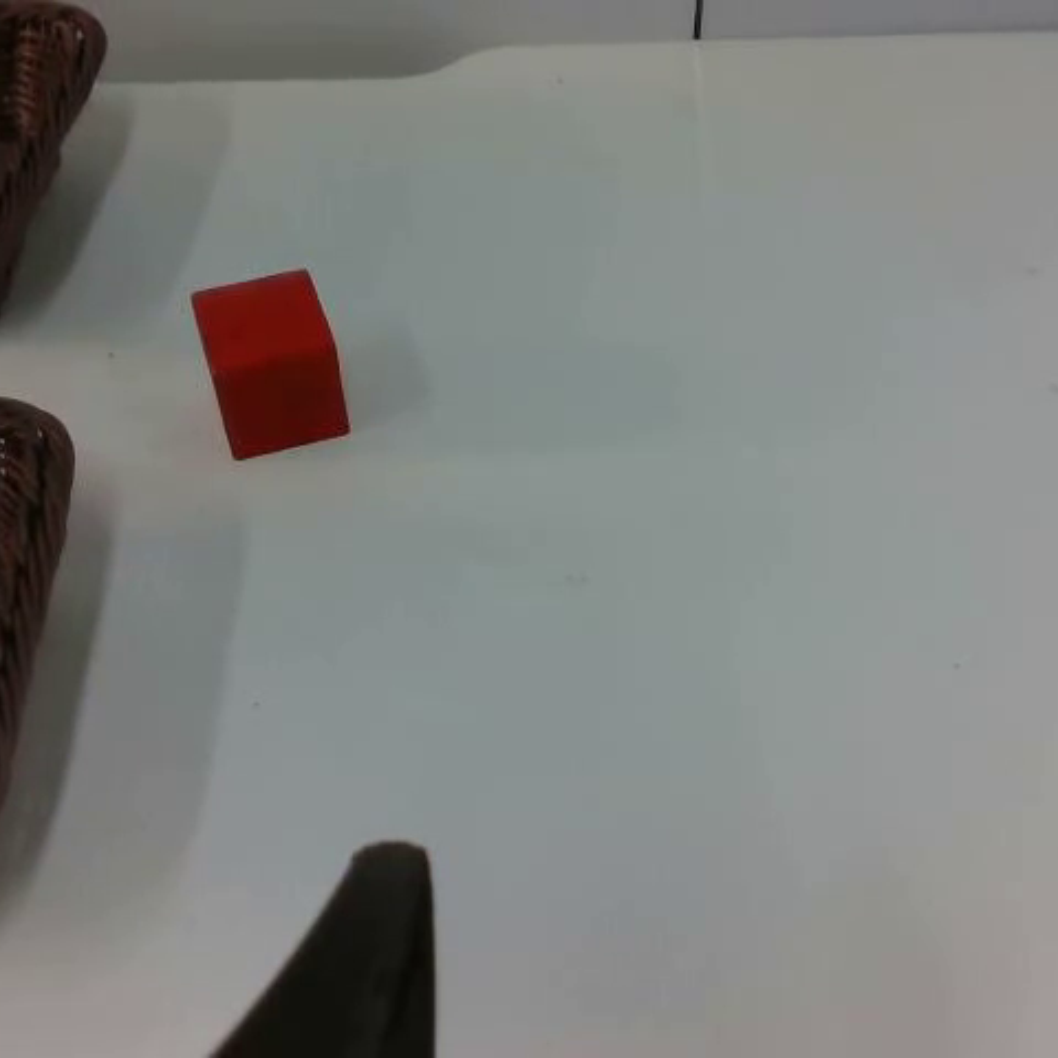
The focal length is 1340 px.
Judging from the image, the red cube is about 0.07 m long.
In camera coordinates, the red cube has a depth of 0.52 m.
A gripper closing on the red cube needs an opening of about 0.05 m.
